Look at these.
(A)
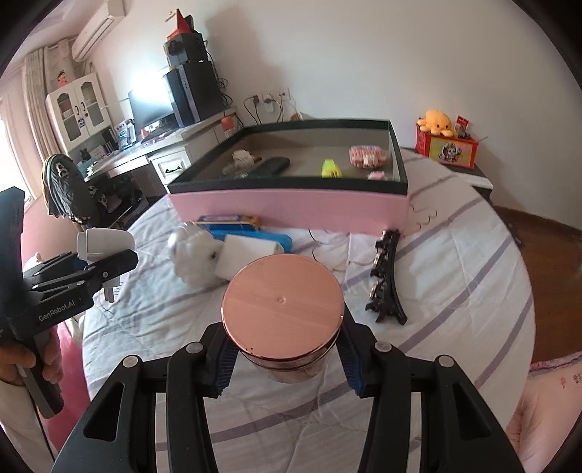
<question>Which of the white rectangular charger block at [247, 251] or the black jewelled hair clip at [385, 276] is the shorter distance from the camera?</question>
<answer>the black jewelled hair clip</answer>
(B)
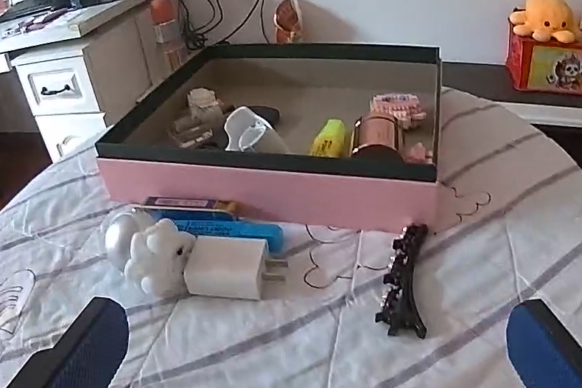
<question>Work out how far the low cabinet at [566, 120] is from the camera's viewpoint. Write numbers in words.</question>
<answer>one hundred six centimetres</answer>
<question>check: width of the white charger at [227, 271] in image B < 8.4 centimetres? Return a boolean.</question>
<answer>true</answer>
